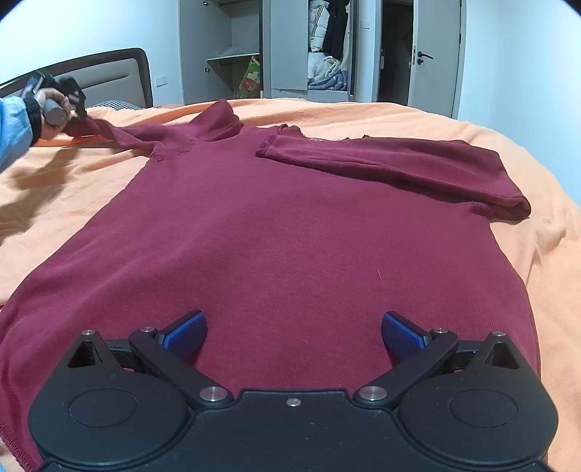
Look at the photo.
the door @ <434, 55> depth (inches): 65.5
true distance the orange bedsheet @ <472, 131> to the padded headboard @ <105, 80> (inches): 87.0
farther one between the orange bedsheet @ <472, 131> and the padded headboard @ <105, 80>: padded headboard
